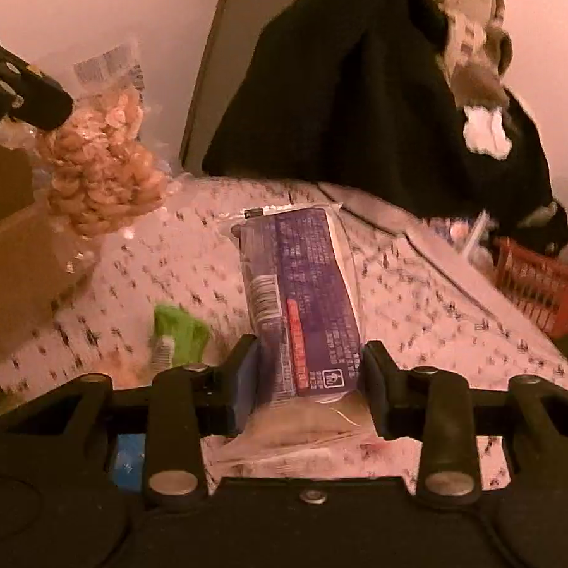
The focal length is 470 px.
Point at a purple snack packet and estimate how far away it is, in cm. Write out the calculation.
Position in the image: (300, 285)
Edges: (249, 311), (354, 295)
Size in pixels = √((354 - 249)² + (311 - 295)²) = 106 px
True size ≈ 3.5 cm
Depth = focal length × true size / size in pixels = 470 × 3.5 / 106 = 15.5 cm
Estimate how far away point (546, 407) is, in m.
0.077
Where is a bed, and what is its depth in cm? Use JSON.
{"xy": [459, 323], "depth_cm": 44.8}
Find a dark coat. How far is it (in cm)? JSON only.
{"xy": [363, 83], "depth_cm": 55.2}
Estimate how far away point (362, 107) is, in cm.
56.0
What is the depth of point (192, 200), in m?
0.531
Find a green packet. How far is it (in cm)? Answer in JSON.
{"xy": [177, 335], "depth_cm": 30.9}
